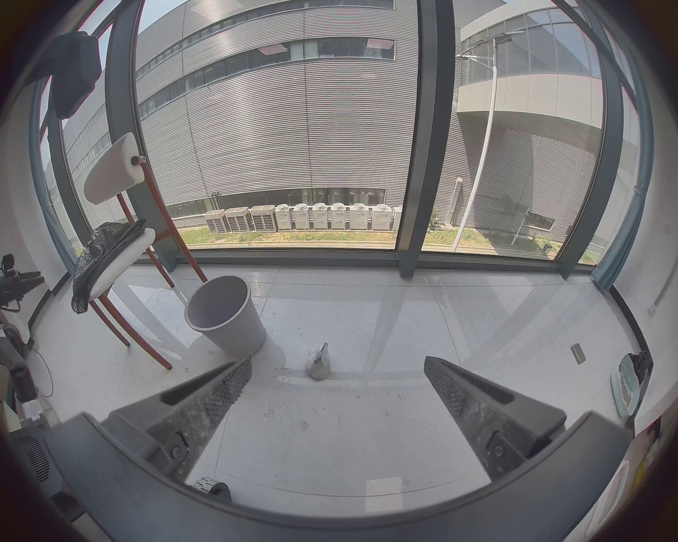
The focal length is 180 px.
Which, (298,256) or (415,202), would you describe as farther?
(298,256)

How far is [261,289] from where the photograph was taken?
85.0 cm

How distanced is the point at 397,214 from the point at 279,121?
0.677 m

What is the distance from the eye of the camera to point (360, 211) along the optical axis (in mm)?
863

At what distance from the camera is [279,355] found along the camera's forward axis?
60.4 cm

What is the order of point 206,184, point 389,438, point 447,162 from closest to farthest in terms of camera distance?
point 389,438
point 447,162
point 206,184

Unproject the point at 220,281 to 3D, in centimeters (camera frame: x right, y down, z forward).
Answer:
(-40.9, 3.4, 57.4)

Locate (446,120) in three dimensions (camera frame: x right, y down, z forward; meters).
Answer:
(0.364, -0.506, 0.446)

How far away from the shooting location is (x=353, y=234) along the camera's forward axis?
948mm

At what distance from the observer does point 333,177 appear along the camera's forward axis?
762mm

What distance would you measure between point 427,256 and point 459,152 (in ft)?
1.796

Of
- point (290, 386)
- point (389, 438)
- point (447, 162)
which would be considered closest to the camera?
point (389, 438)

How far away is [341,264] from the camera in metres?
0.960

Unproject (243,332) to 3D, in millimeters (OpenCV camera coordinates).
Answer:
(-288, 187, 511)

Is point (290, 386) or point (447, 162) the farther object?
point (447, 162)

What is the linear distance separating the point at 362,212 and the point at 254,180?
1.781 feet

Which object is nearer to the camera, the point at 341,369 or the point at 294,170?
the point at 341,369

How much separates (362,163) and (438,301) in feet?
2.313

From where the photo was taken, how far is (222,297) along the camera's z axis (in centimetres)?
60.5

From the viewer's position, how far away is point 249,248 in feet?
3.340

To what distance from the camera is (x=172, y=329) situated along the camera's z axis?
0.647m

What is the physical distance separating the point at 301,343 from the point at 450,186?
3.097 feet

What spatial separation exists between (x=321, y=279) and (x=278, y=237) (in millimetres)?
340
